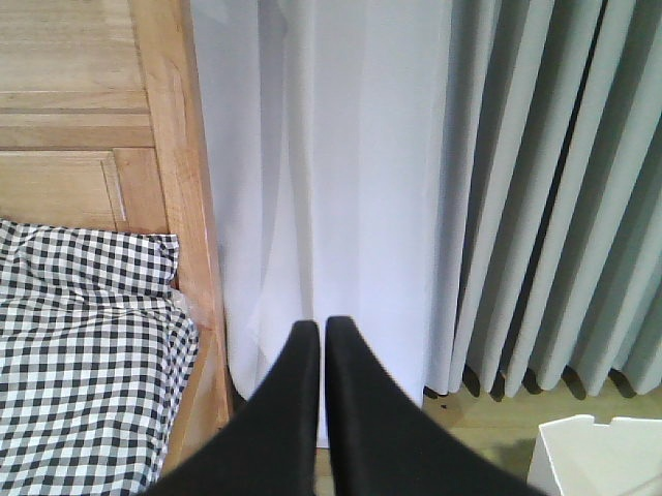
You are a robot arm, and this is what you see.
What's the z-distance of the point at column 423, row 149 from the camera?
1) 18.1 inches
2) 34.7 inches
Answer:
2) 34.7 inches
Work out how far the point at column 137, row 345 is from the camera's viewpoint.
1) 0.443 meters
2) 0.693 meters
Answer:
2) 0.693 meters
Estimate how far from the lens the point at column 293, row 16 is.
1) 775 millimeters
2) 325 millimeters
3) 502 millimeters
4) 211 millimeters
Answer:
1) 775 millimeters
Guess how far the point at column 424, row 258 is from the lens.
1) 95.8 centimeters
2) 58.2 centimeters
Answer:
1) 95.8 centimeters
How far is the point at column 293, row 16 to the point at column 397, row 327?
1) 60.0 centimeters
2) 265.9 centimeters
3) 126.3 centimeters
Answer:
1) 60.0 centimeters
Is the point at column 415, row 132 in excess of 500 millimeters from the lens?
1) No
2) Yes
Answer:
2) Yes
